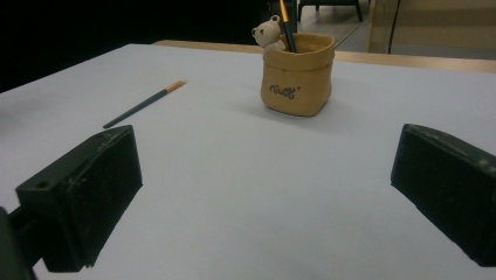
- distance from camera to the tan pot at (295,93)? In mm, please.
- Roughly 283 millimeters from the viewpoint.
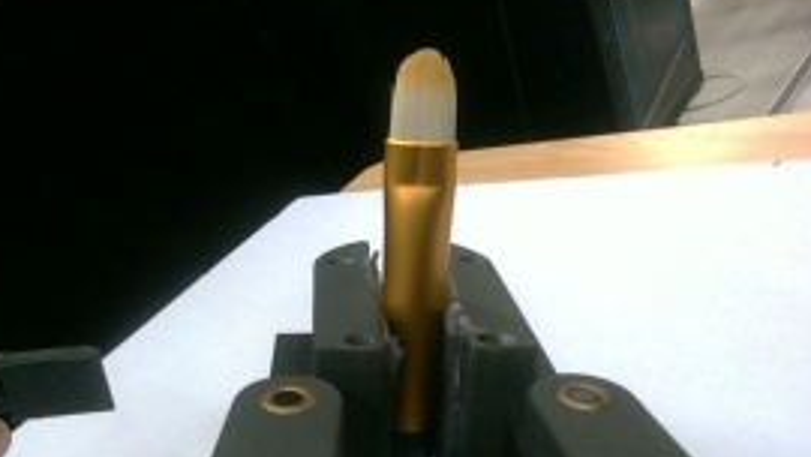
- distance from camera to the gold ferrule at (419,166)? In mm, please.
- Roughly 93 millimeters from the viewpoint.
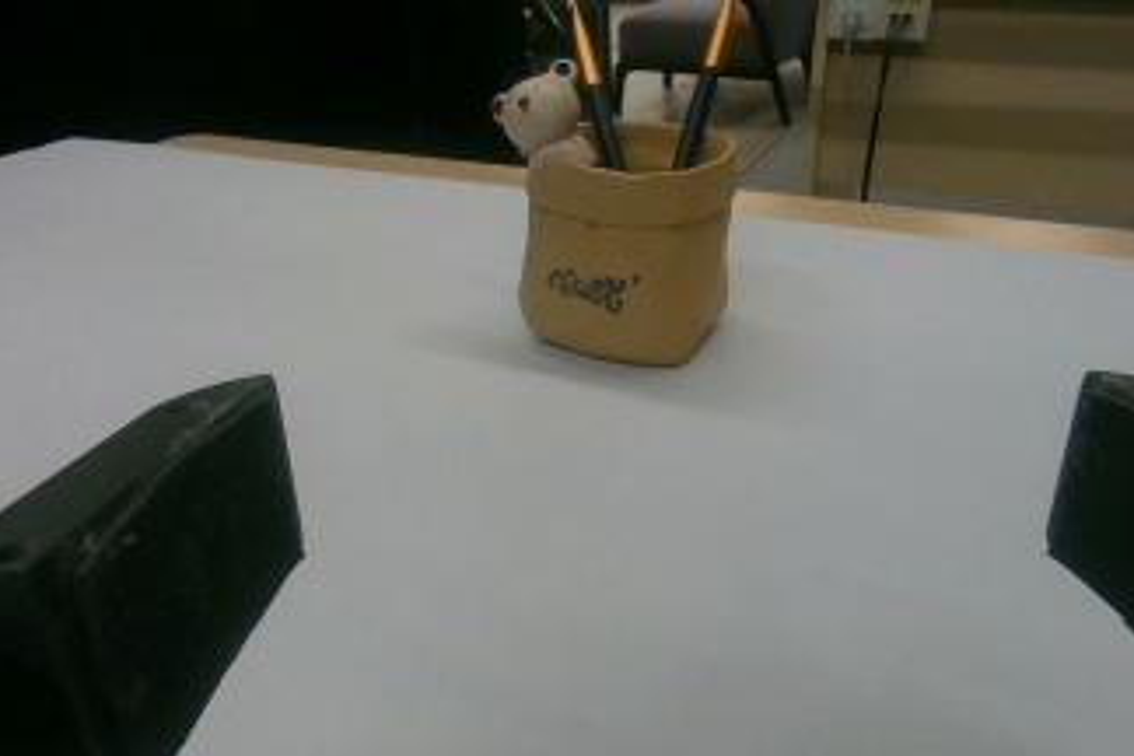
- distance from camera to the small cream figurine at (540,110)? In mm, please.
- Roughly 260 millimeters from the viewpoint.
